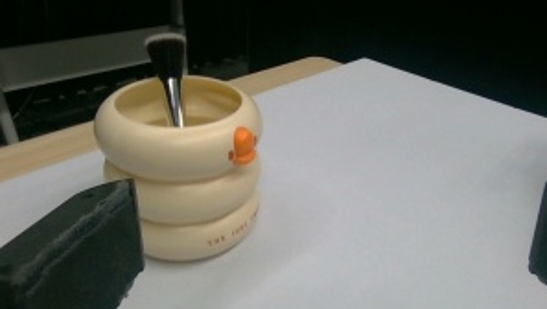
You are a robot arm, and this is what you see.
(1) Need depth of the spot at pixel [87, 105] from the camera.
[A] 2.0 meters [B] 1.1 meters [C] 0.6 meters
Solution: A
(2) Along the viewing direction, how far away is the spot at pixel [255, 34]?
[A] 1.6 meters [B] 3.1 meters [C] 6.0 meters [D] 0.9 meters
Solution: A
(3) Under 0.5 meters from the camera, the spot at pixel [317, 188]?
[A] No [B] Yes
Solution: B
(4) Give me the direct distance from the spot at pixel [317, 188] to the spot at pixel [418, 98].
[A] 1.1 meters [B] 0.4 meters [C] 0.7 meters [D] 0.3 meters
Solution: D
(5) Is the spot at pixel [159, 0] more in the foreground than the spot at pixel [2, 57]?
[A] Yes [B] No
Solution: B
